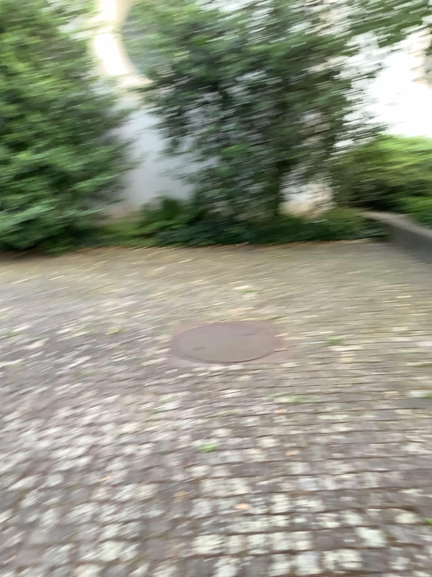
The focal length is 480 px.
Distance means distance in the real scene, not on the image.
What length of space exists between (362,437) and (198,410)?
3.00 feet

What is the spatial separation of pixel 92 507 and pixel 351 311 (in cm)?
296

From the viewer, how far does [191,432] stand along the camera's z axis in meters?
2.56

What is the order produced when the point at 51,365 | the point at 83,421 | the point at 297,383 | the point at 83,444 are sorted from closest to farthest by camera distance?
1. the point at 83,444
2. the point at 83,421
3. the point at 297,383
4. the point at 51,365

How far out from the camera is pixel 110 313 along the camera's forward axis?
179 inches

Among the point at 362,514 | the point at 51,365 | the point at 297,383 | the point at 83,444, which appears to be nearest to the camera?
the point at 362,514

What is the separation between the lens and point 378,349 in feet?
11.4

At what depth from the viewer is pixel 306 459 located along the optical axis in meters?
2.30

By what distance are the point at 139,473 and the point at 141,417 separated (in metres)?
0.50

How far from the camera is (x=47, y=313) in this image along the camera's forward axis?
15.1 ft

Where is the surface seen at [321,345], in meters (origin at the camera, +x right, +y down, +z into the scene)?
(0.79, 0.44, 3.63)

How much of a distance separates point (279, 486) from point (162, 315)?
2519mm

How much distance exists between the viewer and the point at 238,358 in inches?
136

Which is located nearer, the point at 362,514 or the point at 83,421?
the point at 362,514

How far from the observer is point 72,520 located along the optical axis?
1.98 meters

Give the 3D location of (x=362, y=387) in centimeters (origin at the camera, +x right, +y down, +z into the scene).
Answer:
(89, 62, 293)

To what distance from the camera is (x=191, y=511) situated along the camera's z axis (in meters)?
1.99

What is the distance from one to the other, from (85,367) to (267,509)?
185cm

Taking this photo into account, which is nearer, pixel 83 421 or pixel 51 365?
pixel 83 421

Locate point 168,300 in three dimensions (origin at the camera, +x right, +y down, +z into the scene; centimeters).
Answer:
(-49, 13, 490)

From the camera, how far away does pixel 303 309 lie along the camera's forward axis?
4.47 metres

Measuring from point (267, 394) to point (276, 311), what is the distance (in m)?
1.59
